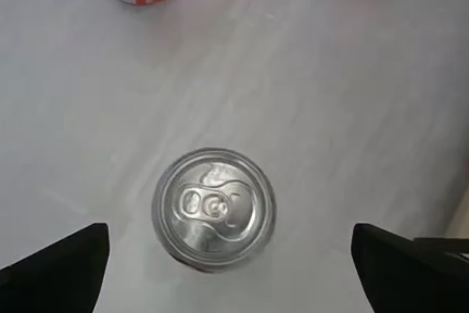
* **jaw tip to the silver can at column 212, row 207 distance:** 6 centimeters.
